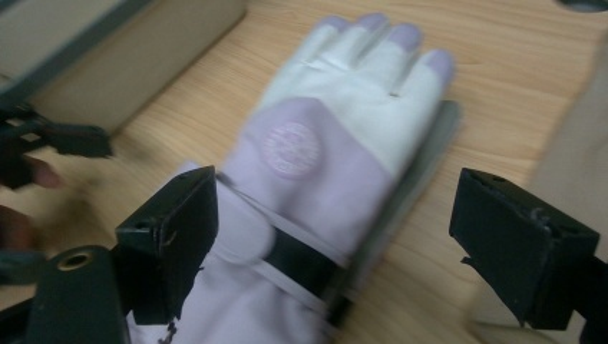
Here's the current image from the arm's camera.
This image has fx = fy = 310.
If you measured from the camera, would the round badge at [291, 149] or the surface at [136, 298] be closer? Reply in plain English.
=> The closer one is the surface at [136, 298].
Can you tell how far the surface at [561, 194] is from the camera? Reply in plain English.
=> 179mm.
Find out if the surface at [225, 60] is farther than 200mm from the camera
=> yes
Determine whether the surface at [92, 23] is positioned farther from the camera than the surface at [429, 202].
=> yes
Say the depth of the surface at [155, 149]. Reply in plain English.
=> 281mm from the camera.
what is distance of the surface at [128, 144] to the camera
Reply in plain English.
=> 294mm from the camera.
